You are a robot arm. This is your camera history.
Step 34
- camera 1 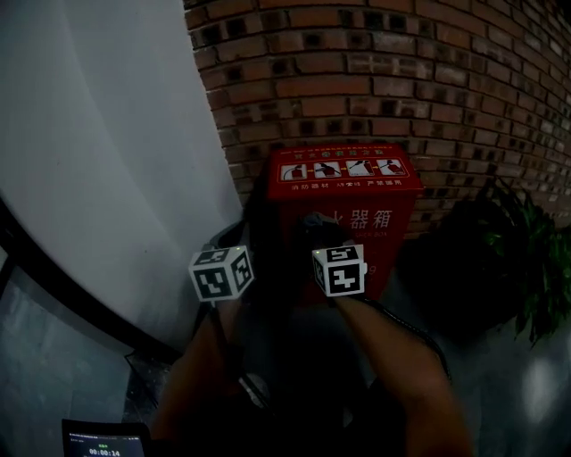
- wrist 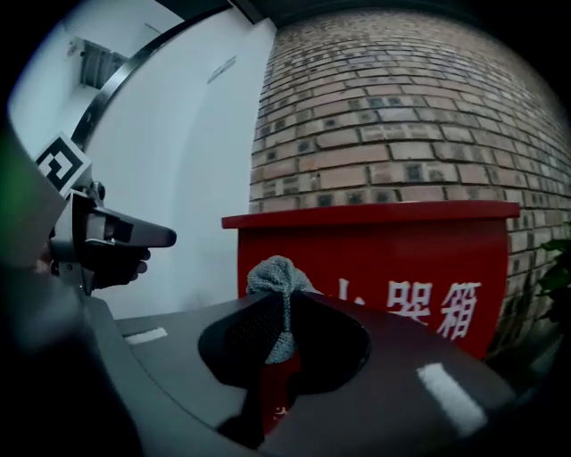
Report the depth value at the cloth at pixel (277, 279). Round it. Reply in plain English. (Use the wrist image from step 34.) The cloth at pixel (277, 279) lies at roughly 0.10 metres from the camera.
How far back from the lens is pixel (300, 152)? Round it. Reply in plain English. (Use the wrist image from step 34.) The distance from the camera to pixel (300, 152) comes out to 0.36 metres.
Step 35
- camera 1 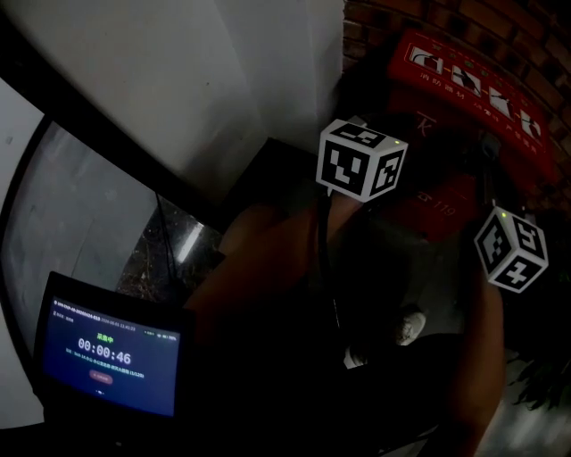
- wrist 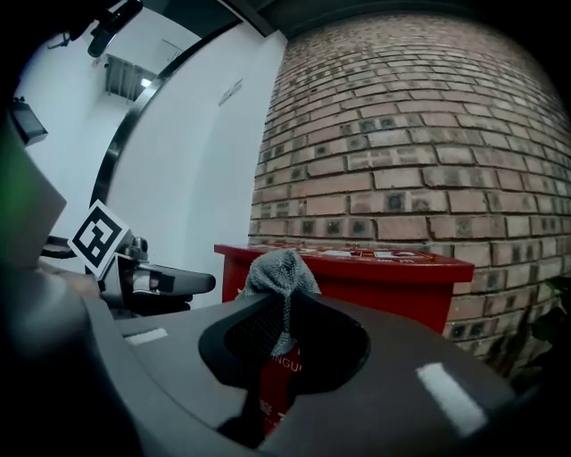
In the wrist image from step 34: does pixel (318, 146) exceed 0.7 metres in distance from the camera no
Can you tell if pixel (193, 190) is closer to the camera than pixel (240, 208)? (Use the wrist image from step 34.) yes
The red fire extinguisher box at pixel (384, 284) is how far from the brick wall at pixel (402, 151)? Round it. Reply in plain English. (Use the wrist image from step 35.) In the real scene, the brick wall at pixel (402, 151) and the red fire extinguisher box at pixel (384, 284) are separated by 0.34 metres, point to point.
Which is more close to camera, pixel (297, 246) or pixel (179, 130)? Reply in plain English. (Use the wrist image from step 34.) Comparing pixel (297, 246) with pixel (179, 130), the nearer to the camera is pixel (297, 246).
